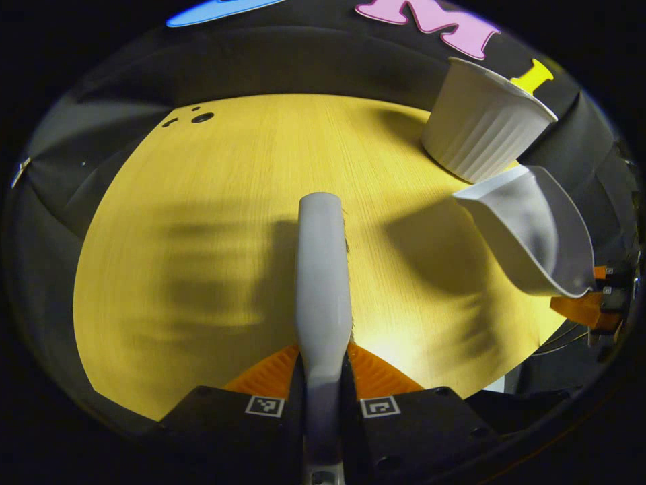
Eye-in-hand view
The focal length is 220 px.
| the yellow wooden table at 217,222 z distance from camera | 22.4 centimetres |
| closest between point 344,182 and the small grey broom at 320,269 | the small grey broom at 320,269 |
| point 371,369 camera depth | 9.8 centimetres |
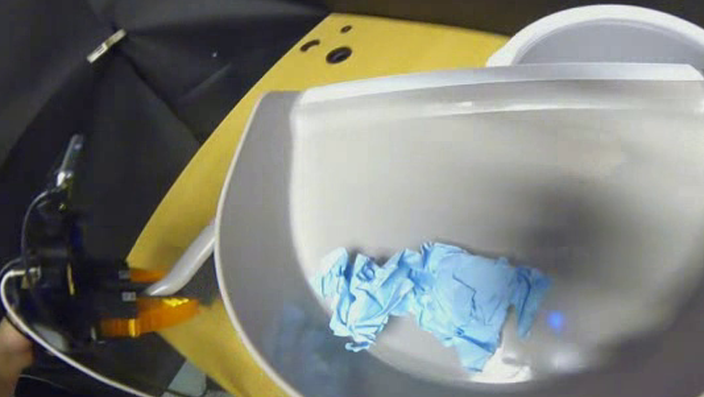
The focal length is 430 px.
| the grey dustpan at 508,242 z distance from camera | 14.2 centimetres |
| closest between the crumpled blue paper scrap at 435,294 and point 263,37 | the crumpled blue paper scrap at 435,294 |
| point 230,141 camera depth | 80.8 centimetres |
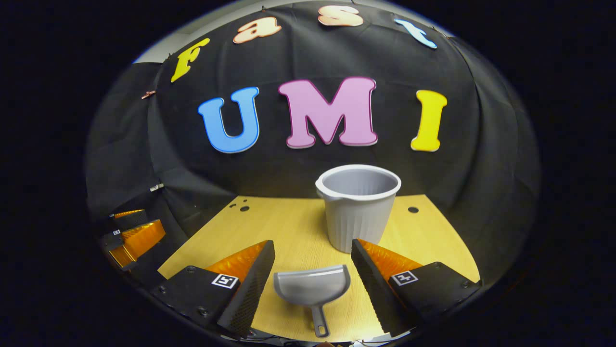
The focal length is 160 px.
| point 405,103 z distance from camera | 49.8 centimetres |
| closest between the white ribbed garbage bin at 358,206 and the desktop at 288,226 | the white ribbed garbage bin |
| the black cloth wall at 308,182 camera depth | 78.2 centimetres |
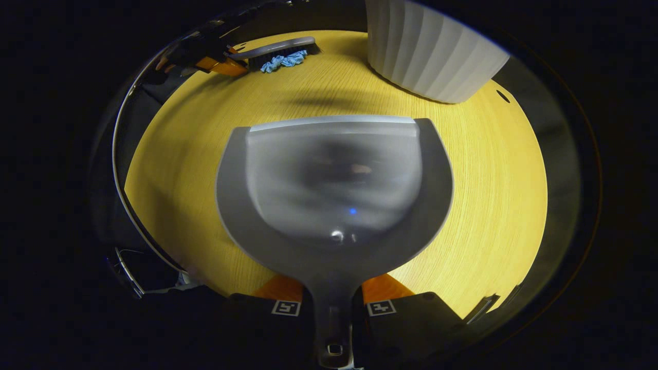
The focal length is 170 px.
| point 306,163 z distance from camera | 15.1 centimetres |
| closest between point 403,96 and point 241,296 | point 241,296 |
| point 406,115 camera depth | 16.0 centimetres |
